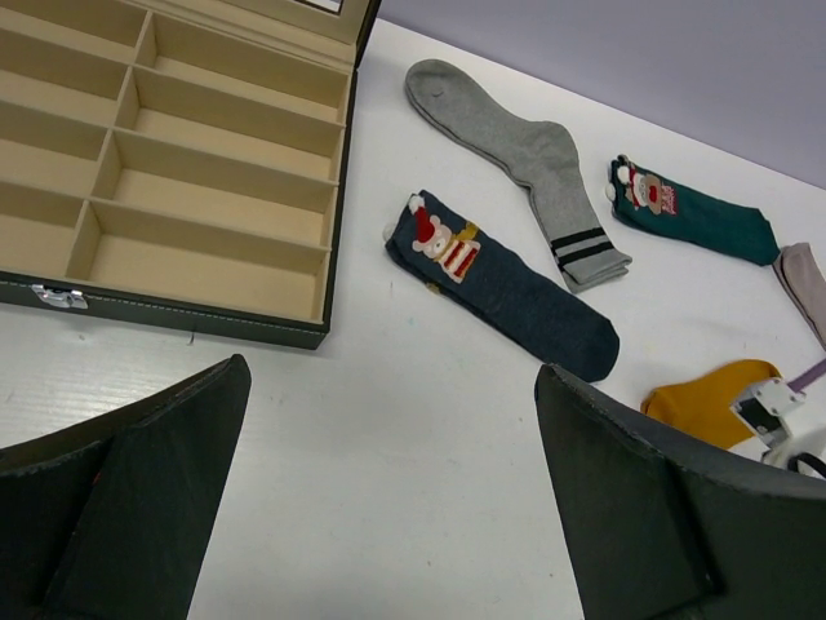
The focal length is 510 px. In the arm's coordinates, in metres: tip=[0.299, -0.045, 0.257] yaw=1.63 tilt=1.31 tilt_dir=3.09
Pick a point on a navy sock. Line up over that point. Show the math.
Navy sock: pixel (506, 277)
Going straight down, the gripper lands at: (275, 463)
Gap right in the image ≈ 0.190 m
Gap up in the image ≈ 0.177 m
Image right, in the arm's axes = (cos(yaw), sin(yaw)) = (cos(1.63), sin(1.63)) = (-0.059, 0.998)
Image up, in the arm's axes = (-sin(yaw), cos(yaw)) = (-0.998, -0.059)
Move = gap right × image right + gap up × image up = 0.190 × (-0.059, 0.998) + 0.177 × (-0.998, -0.059) = (-0.188, 0.179) m
Goal = tip + move = (0.299, -0.045) + (-0.188, 0.179) = (0.111, 0.134) m
Distance to move = √((-0.188)² + 0.179²) = 0.260 m
Already lined up (within 0.02 m)? 0.260 ≥ 0.02, so no
